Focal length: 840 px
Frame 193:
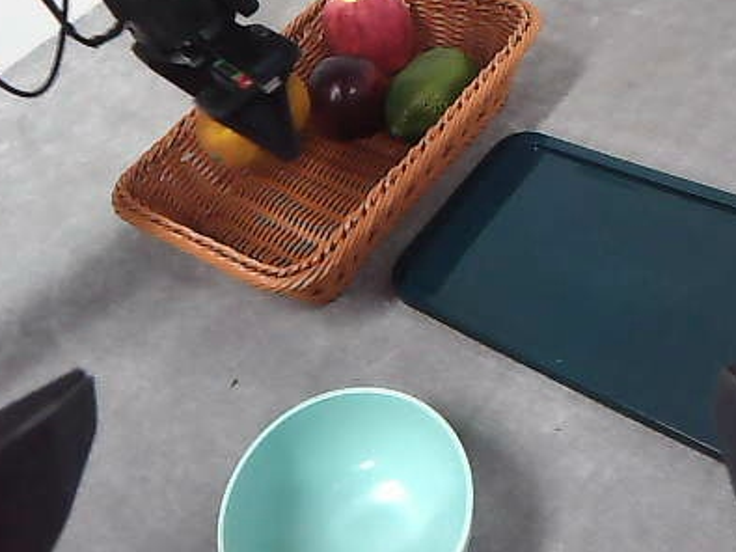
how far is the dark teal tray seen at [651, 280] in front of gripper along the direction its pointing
33.4 cm.
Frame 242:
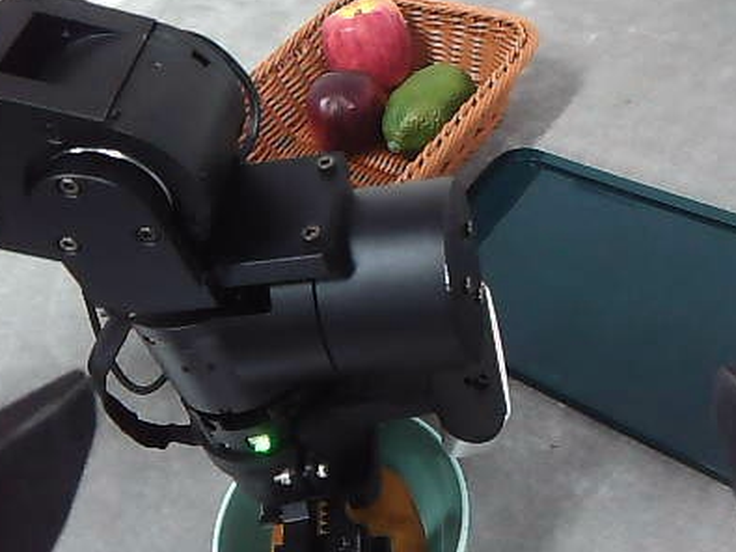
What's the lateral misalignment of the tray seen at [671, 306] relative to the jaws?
15.3 cm right.
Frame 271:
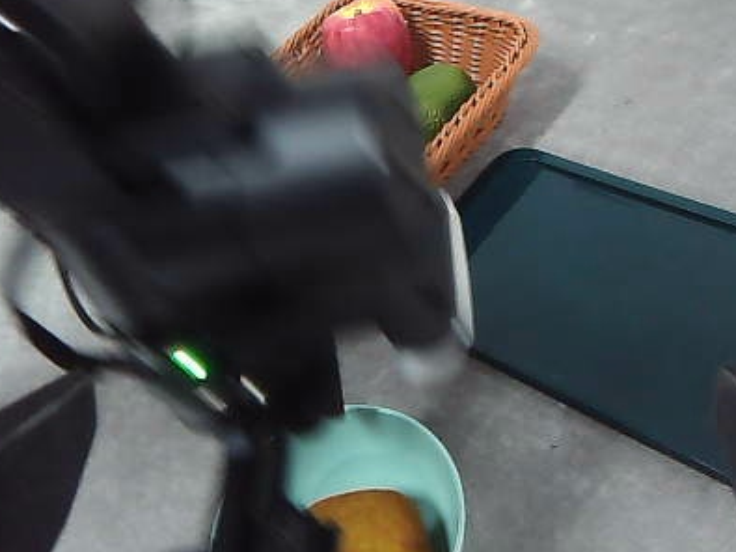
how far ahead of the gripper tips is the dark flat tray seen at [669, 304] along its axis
32.5 cm.
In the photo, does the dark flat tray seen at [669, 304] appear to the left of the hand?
Nope.
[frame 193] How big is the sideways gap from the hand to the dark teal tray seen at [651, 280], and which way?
14.4 cm right.
